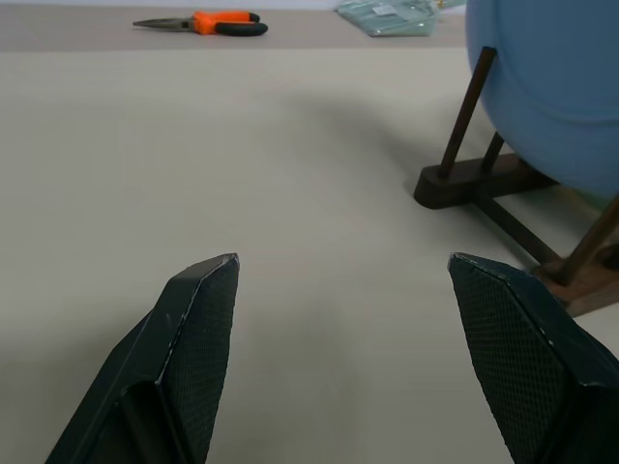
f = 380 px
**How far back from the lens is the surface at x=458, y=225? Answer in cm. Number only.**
23.9

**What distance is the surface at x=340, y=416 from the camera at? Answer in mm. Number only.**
116

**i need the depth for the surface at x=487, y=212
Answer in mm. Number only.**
237

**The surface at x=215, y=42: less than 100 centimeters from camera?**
yes

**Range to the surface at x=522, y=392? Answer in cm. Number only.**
6.9

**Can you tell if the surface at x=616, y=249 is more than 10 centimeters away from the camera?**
yes

